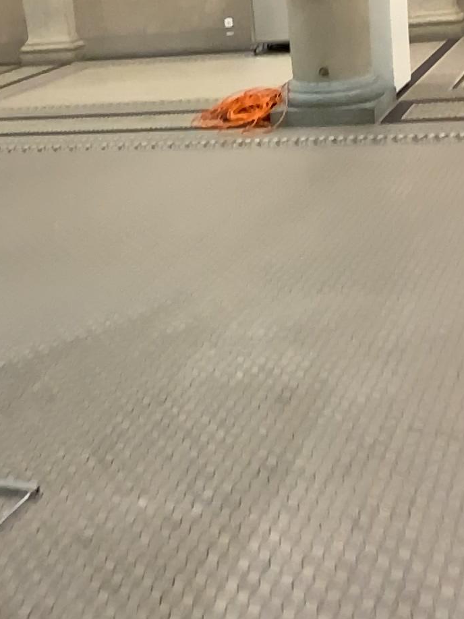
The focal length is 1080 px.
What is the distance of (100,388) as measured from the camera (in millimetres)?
3569

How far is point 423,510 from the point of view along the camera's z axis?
2.74 meters

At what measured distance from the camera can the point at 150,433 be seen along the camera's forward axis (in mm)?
3241

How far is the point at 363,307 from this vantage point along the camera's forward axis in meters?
4.01

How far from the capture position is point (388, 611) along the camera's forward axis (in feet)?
7.83

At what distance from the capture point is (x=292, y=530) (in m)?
2.72

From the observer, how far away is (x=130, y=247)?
4856mm

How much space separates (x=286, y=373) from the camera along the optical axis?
355 centimetres
